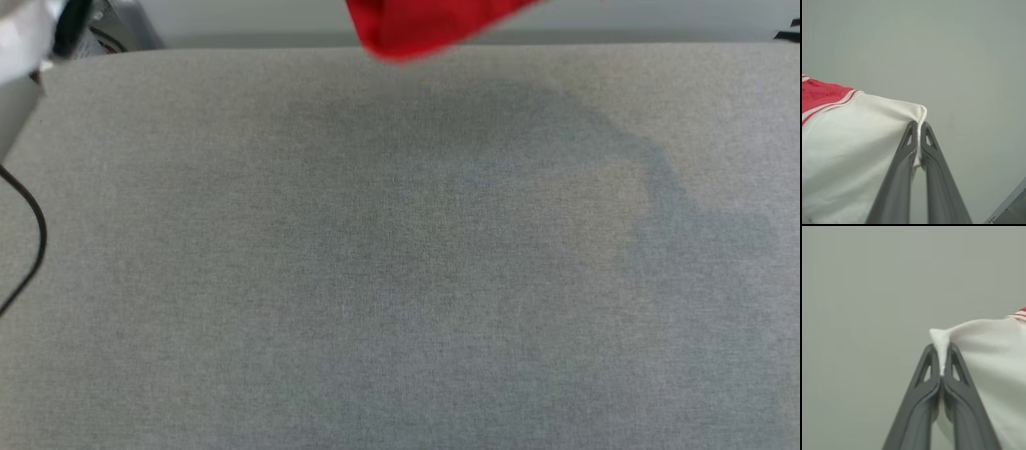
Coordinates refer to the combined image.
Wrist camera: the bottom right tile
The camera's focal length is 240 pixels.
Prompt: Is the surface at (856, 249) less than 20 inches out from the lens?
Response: Yes.

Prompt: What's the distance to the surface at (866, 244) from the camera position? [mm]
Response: 332

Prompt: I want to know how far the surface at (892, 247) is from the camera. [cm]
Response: 34

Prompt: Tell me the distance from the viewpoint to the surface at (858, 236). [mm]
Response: 327

